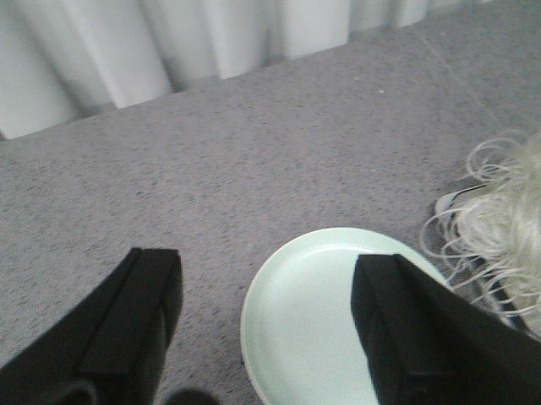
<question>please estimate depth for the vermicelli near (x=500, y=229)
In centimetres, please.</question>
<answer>31.9 cm.</answer>
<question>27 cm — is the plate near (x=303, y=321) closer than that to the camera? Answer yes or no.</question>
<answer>No.</answer>
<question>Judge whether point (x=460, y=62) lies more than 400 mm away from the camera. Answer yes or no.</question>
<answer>Yes.</answer>
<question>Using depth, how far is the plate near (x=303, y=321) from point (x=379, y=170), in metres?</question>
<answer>0.181 m.</answer>
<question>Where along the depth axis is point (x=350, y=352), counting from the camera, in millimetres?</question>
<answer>346 mm.</answer>
